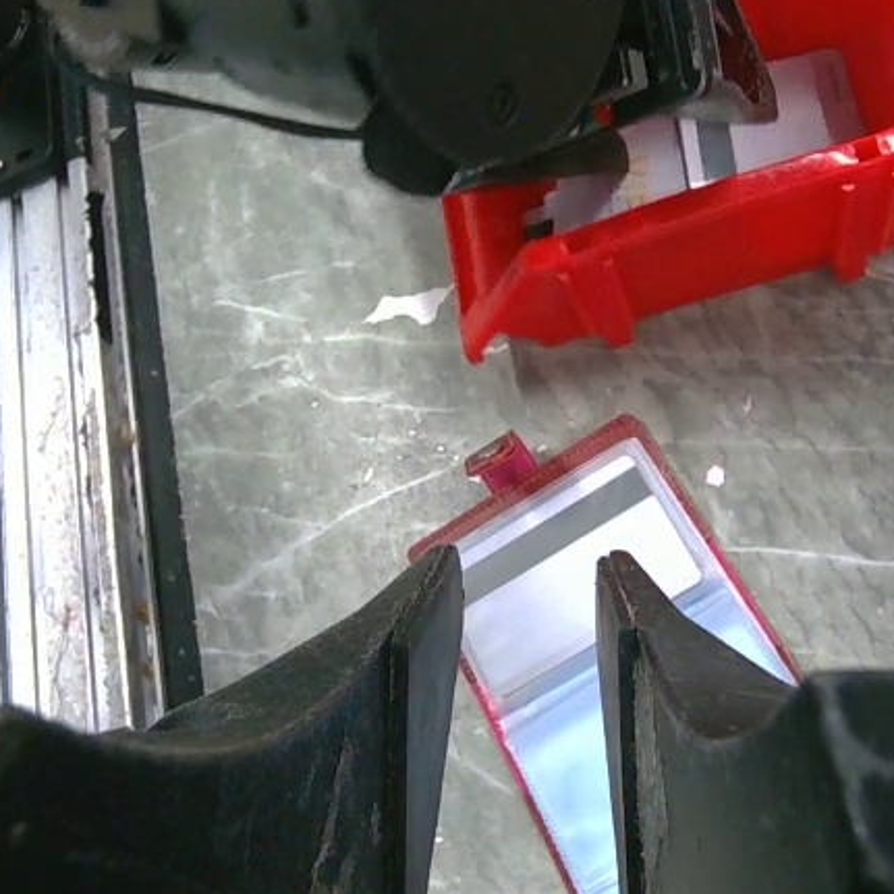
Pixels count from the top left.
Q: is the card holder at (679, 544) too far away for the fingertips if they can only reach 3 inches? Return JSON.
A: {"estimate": true}
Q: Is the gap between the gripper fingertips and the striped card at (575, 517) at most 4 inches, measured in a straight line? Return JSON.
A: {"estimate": false}
